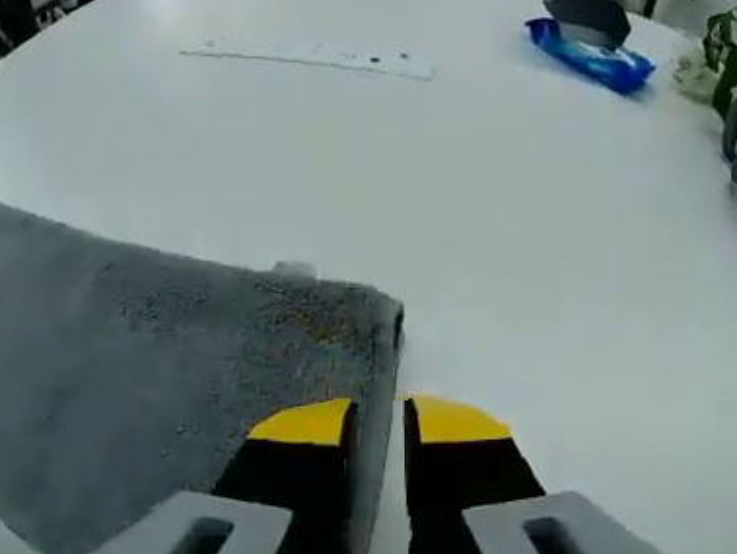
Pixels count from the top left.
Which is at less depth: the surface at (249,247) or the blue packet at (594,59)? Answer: the surface at (249,247)
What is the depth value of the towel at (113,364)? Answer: roughly 0.177 m
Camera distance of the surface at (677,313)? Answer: roughly 0.212 m
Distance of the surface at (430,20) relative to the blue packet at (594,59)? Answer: roughly 0.221 m
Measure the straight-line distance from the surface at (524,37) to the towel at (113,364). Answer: roughly 0.569 m
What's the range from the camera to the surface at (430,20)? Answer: roughly 0.461 m
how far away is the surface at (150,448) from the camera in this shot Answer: roughly 0.157 m
